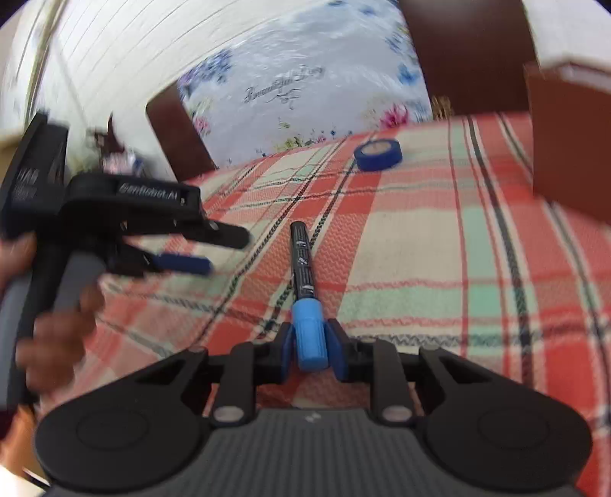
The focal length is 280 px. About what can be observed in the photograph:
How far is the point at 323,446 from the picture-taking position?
4.8cm

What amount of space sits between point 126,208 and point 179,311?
127 mm

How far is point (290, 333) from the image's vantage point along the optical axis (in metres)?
0.120

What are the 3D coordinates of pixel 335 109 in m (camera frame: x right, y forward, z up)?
(0.037, 0.425, 0.268)

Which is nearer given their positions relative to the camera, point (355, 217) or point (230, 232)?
point (230, 232)

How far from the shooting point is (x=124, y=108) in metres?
0.574

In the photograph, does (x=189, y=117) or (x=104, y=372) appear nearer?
(x=104, y=372)

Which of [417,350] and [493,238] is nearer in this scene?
[417,350]

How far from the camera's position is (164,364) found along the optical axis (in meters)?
0.077

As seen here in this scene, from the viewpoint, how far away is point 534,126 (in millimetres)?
144

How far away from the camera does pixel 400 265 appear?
17.8 cm

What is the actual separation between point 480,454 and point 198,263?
0.217 metres

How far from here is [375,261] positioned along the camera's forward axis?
0.189 meters

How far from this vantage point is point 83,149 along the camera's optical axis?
653 millimetres

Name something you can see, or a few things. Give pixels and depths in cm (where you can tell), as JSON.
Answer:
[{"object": "floral pillow", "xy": [302, 88], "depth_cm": 41.4}, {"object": "cloth", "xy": [407, 248], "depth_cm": 18.7}, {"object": "brown box", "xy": [569, 142]}, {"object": "black marker", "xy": [304, 264], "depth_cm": 18.2}]

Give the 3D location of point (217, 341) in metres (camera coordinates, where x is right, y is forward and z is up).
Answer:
(-0.063, 0.179, -0.047)

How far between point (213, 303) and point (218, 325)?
0.091 ft

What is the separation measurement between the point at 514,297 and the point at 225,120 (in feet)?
1.845
